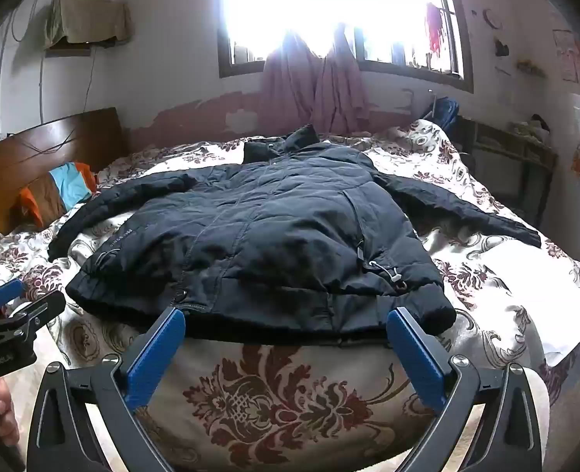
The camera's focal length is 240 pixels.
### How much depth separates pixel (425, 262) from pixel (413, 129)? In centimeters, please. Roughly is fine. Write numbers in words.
Eighty-seven centimetres

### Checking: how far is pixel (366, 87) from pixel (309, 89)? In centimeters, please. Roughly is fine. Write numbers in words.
Thirty-seven centimetres

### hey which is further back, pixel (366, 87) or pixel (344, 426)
Pixel (366, 87)

